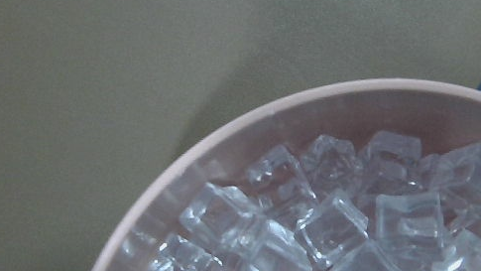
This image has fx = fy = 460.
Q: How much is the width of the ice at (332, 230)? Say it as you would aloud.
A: One inch
